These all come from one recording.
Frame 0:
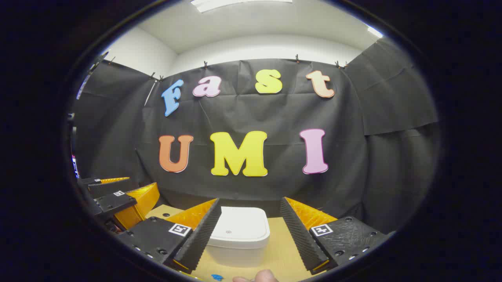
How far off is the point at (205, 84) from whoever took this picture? 84.0 centimeters
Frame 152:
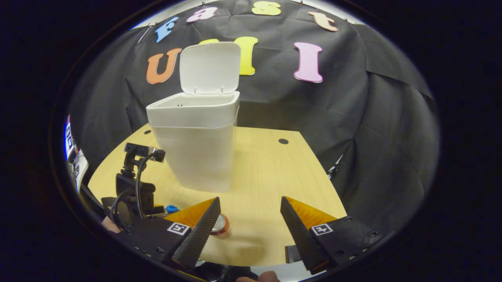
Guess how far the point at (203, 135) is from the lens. 22.4 centimeters
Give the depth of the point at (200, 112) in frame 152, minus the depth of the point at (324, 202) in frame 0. -46.9 centimeters
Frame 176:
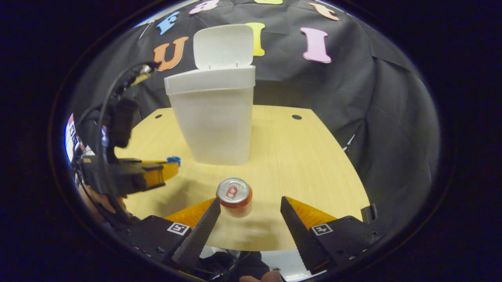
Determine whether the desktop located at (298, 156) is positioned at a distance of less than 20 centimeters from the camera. No
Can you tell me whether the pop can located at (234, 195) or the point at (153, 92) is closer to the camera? The pop can located at (234, 195)
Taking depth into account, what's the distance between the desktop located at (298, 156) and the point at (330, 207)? 21.5 centimeters
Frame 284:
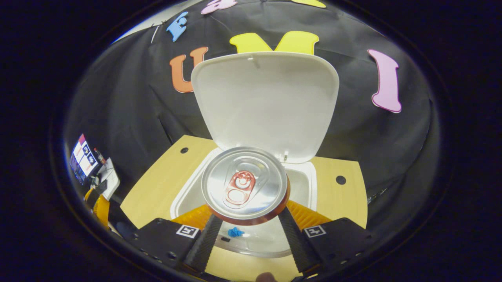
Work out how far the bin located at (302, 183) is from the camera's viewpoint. 20.6 centimeters
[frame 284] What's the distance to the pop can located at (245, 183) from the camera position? 9.0 centimeters
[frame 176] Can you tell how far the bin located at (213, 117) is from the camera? 25.4 centimeters
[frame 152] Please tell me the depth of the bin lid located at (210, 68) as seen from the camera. 28.6 centimeters
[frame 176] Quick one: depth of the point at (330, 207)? 24.1 centimeters
